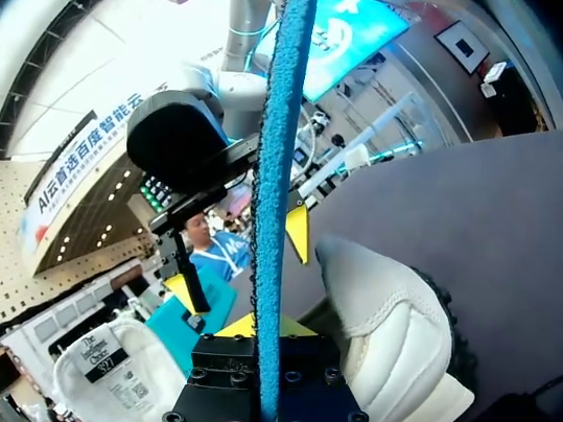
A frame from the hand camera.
estimated depth of the shoe at <394, 338> (m) = 0.06
pixel <80, 188> depth value (m) = 4.22
pixel <133, 91> behind pixel <369, 83> (depth) (m) = 1.63
the insole at <274, 172>-pixel <393, 95> closer to camera = insole at <274, 172>
pixel <164, 127> depth (from camera) (m) = 0.13
distance from camera to pixel <134, 200> (m) = 6.34
point-to-point distance pixel <134, 200>–the shoe at <394, 338> (m) = 8.06
camera-to-pixel <375, 110> distance (m) = 3.45
